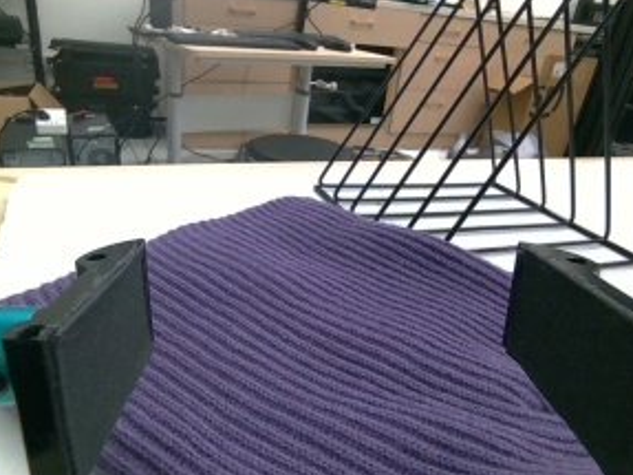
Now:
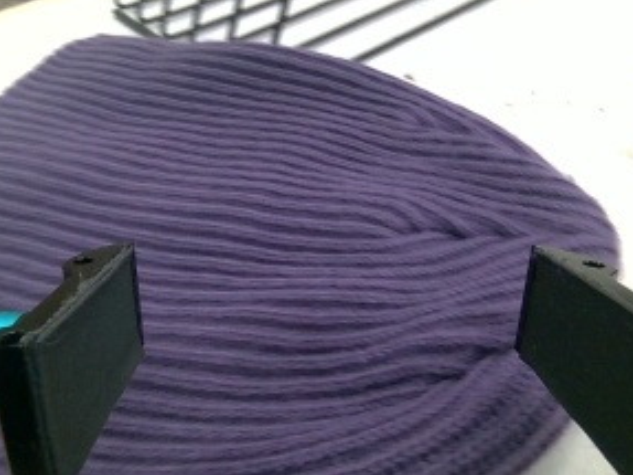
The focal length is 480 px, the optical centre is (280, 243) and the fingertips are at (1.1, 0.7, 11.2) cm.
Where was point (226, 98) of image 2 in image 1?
[399, 267]
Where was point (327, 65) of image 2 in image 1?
[487, 268]
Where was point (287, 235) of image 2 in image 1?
[435, 376]
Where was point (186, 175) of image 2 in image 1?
[360, 309]
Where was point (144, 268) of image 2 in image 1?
[315, 361]
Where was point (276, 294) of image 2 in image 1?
[421, 413]
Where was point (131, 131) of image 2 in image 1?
[322, 267]
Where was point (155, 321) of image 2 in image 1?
[319, 399]
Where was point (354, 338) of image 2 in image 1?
[482, 469]
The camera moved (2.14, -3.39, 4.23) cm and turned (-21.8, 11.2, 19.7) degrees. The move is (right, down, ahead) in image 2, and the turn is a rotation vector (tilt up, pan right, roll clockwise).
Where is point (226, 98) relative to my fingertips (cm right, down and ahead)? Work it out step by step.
Same point in image 1: (399, 267)
Lens distortion: small
Corrected for the turn = (399, 267) rotated by (21.8, -11.2, -19.7) degrees = (277, 55)
Shift in x = 277 − 226 = 51 px
Pixels from centre = 277 − 280 = -3 px
Depth = (focal length × move right − pixels from centre × move ahead) / shift = (480 × 2.14 − (-3) × 4.23) / 51 = (1027.2 − (-12.69)) / 51 = 1039.89 / 51 = 20.4 cm
Right of the camera = (x − centre x) × depth / focal length = (226 − 280) × 20.4 / 480 = -2.3 cm
Down from the camera = (y − centre y) × depth / focal length = (98 − 243) × 20.4 / 480 = -6.2 cm
Offset = (right, down, depth) − fingertips = (-2.3, -6.2, 20.4) − (1.1, 0.7, 11.2) = (-3.4, -6.9, 9.2) cm
Between the fingers? no
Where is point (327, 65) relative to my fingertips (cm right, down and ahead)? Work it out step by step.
Same point in image 1: (487, 268)
Lens distortion: small
Corrected for the turn = (487, 268) rotated by (21.8, -11.2, -19.7) degrees = (360, 28)
Shift in y = 28 − 65 = -37 px
Pixels from centre = 28 − 243 = -215 px
Depth = (focal length × move down − pixels from centre × move ahead) / shift = (480 × (-3.39) − (-215) × 4.23) / (-37) = (-1627.2 − (-909.45)) / (-37) = -717.75 / (-37) = 19.4 cm
Right of the camera = (x − centre x) × depth / focal length = (327 − 280) × 19.4 / 480 = 1.9 cm
Down from the camera = (y − centre y) × depth / focal length = (65 − 243) × 19.4 / 480 = -7.2 cm
Offset = (right, down, depth) − fingertips = (1.9, -7.2, 19.4) − (1.1, 0.7, 11.2) = (0.8, -7.9, 8.2) cm
Between the fingers? no
